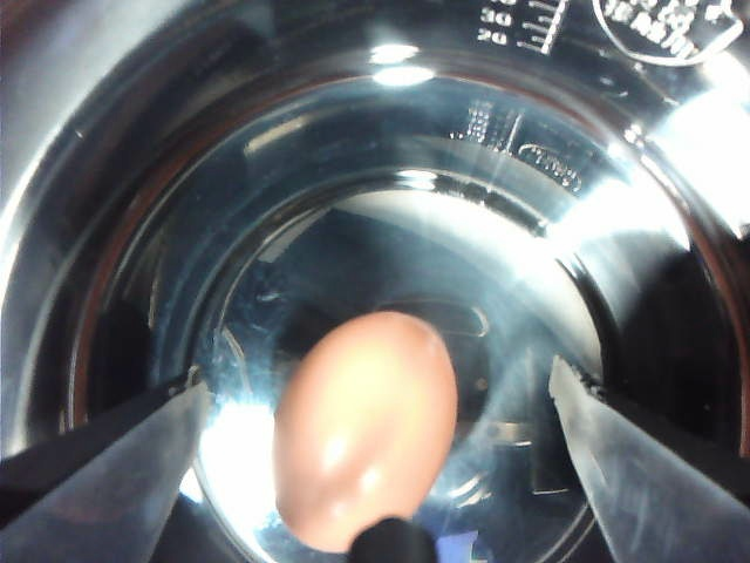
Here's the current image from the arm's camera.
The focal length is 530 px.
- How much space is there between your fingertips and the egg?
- 0.024 metres
